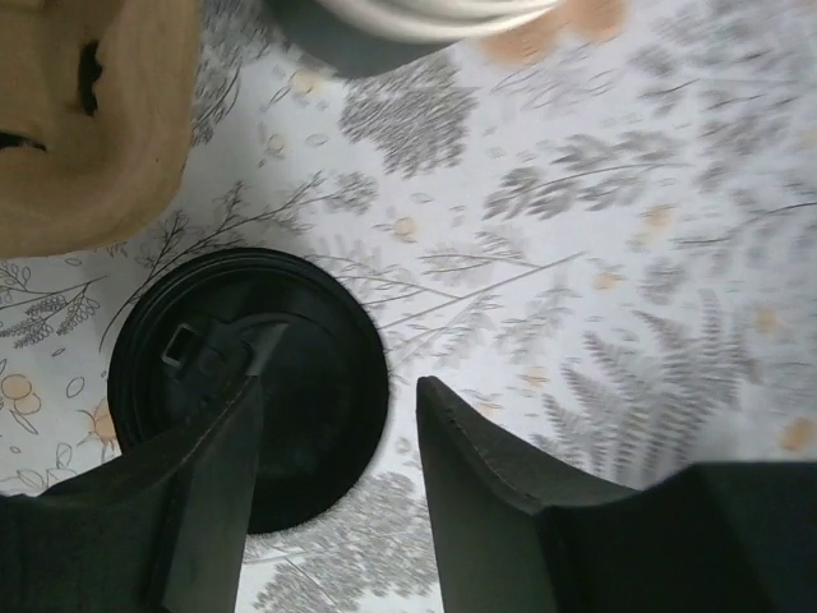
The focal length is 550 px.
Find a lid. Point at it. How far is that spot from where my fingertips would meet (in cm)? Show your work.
Where the fingertips would meet: at (341, 381), depth ≈ 14.9 cm
Lid: at (247, 296), depth ≈ 18.9 cm
Forward = object depth − fingertip depth = 18.9 − 14.9 = 4.0 cm
Right of the fingertips ≈ -3.3 cm
Down from the fingertips ≈ -2.4 cm
Distance = √(forward² + right² + down²) = √(4.0² + (-3.3)² + (-2.4)²) = 5.7 cm
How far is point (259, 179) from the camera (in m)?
0.221
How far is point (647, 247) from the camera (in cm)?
27.2
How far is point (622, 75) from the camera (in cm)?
25.1
